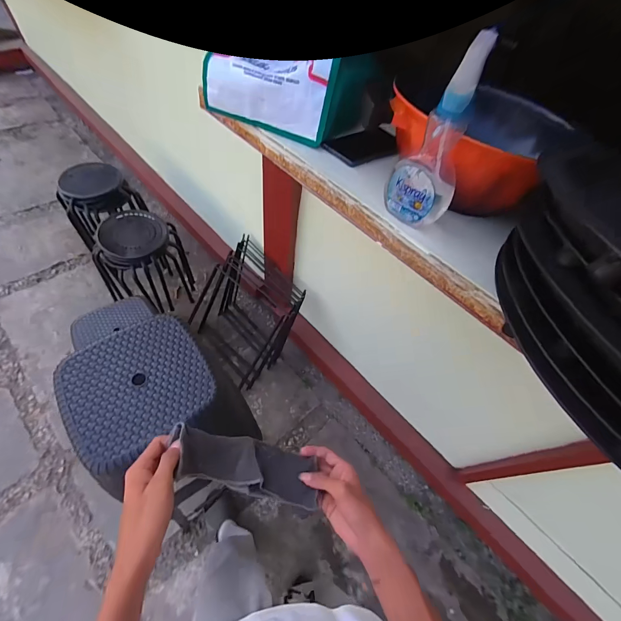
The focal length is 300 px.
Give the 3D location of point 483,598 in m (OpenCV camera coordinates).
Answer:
(0.684, 1.141, 1.199)

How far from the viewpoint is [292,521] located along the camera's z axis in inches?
49.12

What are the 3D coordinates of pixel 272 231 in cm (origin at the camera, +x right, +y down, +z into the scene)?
(-16.7, -35.0, 133.3)

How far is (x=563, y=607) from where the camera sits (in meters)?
1.09

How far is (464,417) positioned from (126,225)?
5.378ft

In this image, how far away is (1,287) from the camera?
1.70 m

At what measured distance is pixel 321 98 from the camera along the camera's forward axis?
1.549 ft

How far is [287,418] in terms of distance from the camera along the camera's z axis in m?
1.51

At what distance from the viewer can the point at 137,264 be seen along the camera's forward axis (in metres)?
1.32

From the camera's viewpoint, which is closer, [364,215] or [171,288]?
[364,215]

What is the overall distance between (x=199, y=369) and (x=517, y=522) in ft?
4.28

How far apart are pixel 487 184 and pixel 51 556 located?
69.87 inches

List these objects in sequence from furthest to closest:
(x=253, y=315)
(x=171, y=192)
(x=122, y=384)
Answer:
1. (x=171, y=192)
2. (x=253, y=315)
3. (x=122, y=384)

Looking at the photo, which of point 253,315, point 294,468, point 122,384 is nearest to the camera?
point 294,468

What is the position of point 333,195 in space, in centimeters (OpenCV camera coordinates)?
(3.7, -18.4, 48.6)

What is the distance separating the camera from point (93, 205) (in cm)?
148.6

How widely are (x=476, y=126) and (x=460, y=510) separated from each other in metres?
1.40

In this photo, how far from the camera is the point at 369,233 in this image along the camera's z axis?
46.9 centimetres

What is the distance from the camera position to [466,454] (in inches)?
47.67

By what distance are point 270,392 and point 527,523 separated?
3.764 ft

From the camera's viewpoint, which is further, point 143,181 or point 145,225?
point 143,181

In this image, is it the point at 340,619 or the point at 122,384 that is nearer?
the point at 340,619

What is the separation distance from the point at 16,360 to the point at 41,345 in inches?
4.52
